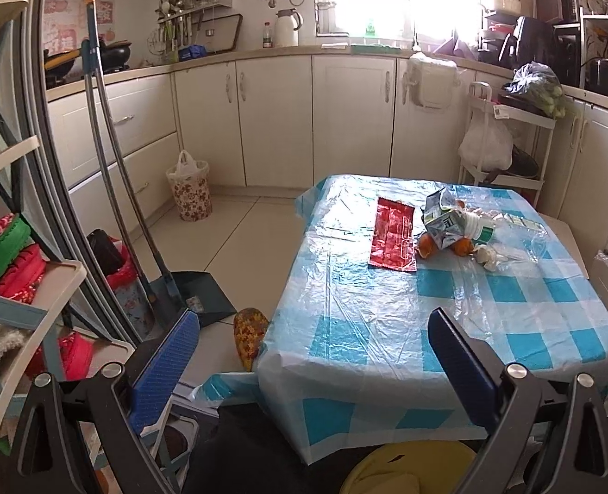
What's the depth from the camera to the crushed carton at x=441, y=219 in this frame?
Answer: ~34.8 cm.
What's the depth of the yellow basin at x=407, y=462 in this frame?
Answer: ~38.3 cm.
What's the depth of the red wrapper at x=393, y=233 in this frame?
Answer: ~42.2 cm.
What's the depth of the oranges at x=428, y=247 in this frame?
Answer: ~38.6 cm.
